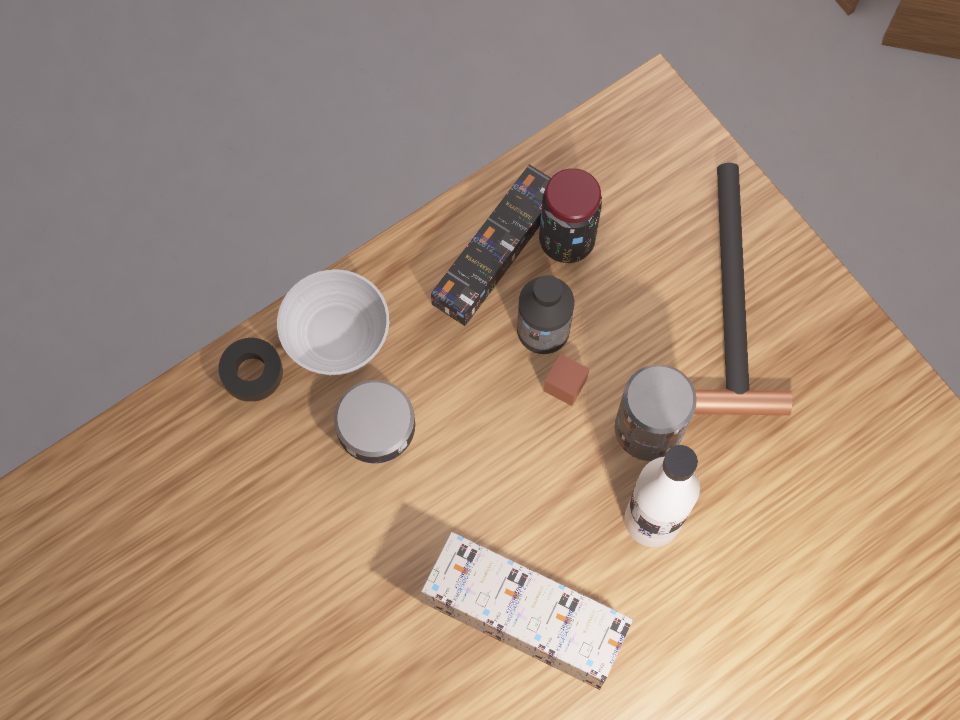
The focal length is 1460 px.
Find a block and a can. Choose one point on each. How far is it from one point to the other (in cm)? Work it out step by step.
Block: pixel (566, 379), depth ≈ 155.8 cm
Can: pixel (654, 411), depth ≈ 146.8 cm
Offset in the image plane ≈ 8.9 cm
Depth offset = 155.8 - 146.8 = 9.0 cm
Straight-line distance = √(offset in the image plane² + depth offset²) = √(8.9² + 9.0²) = 12.7 cm
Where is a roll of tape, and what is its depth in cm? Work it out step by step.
Location: (243, 354)
Edges: (237, 341), (264, 397)
Span in the image = √((264 - 237)² + (397 - 341)²) = 62 px
Actual span ≈ 7.0 cm
Distance from the camera = focal length × actual span / span in the image = 1460 × 7.0 / 62 = 164.8 cm
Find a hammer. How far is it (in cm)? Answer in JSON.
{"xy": [736, 317], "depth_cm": 159.2}
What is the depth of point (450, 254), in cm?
164.5
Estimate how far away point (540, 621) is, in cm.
143.8
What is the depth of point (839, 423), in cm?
157.9
